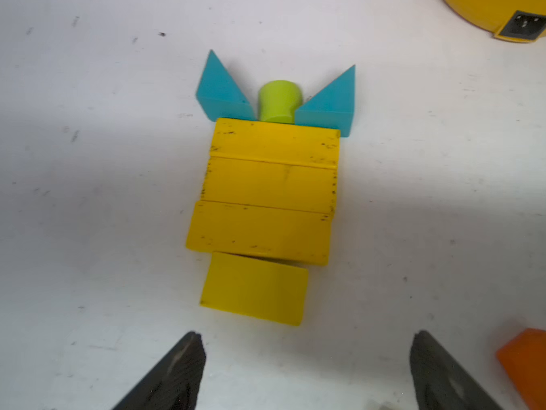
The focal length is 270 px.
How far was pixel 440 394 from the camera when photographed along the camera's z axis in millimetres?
72

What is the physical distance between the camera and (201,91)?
19.2 centimetres

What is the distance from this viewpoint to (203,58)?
9.40 inches

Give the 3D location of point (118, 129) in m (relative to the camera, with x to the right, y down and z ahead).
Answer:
(-0.118, -0.055, 0.227)

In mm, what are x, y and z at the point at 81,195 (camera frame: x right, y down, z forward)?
(-135, -7, 213)

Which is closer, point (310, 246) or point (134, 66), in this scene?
point (310, 246)

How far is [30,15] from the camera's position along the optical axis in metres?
0.274

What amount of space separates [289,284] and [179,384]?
8.7 cm

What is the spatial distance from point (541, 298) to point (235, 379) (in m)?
0.197

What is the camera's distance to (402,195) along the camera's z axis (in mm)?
184

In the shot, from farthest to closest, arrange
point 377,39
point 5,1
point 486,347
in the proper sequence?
point 5,1, point 377,39, point 486,347

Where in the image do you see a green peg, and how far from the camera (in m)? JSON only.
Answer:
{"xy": [279, 99], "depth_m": 0.198}

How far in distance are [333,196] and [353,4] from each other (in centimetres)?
18.6

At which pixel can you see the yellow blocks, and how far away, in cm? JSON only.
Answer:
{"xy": [270, 186], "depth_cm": 18.2}

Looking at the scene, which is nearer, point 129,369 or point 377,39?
point 129,369

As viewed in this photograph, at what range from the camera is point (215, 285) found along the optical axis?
0.169m

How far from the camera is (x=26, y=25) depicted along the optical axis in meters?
0.270

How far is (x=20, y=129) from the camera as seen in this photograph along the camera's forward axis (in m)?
0.236

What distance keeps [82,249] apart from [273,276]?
134mm
